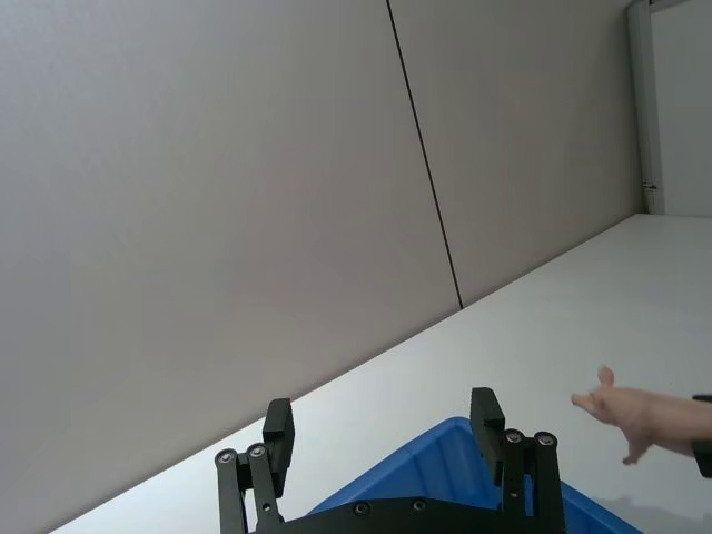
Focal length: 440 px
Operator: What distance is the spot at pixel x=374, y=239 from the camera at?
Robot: 57.1 cm
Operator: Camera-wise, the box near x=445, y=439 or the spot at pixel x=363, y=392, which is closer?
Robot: the box near x=445, y=439
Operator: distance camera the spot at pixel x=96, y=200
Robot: 42.3 cm
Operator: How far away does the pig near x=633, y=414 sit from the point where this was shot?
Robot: 24.3 cm
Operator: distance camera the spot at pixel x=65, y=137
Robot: 40.5 cm
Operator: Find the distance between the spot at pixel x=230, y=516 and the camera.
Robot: 12.6 cm
